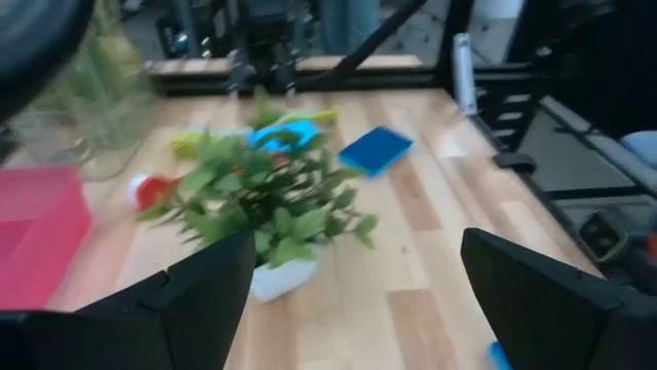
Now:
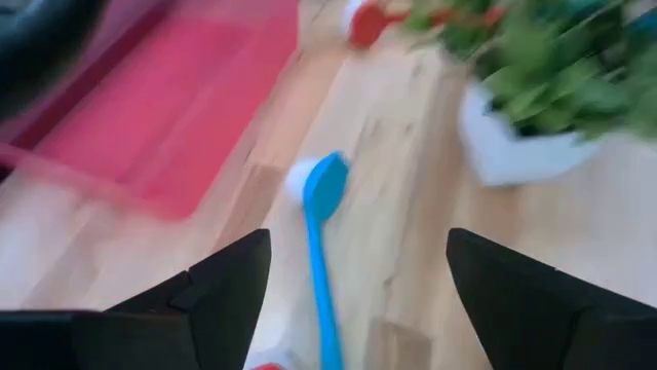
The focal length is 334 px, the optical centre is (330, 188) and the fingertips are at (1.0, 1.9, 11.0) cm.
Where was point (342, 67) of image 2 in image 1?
[134, 236]
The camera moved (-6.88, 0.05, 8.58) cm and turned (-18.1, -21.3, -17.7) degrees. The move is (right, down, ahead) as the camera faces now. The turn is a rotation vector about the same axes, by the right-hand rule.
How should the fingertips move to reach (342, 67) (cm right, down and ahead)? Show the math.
Match in image 1: (134, 236)
Lens distortion: small
With the camera's turn undone = (134, 236) rotated by (18.1, 21.3, 17.7) degrees = (284, 93)
Shift in x = 284 - 342 = -58 px
Pixels from centre = 284 - 330 = -46 px
Depth = (focal length * move right - pixels from centre * move ahead) / shift = (334 * (-6.88) - (-46) * 8.58) / (-58) = (-2297.92 - (-394.68)) / (-58) = -1903.24 / (-58) = 32.8 cm
Right of the camera = (x - centre x) * depth / focal length = (342 - 330) * 32.8 / 334 = 1.2 cm
Down from the camera = (y - centre y) * depth / focal length = (67 - 188) * 32.8 / 334 = -11.9 cm
From the fingertips = (right, down, depth) - fingertips = (1.2, -11.9, 32.8) - (1.0, 1.9, 11.0) = (0.2, -13.8, 21.8) cm
If I closed now, would that point be between the fingertips? no
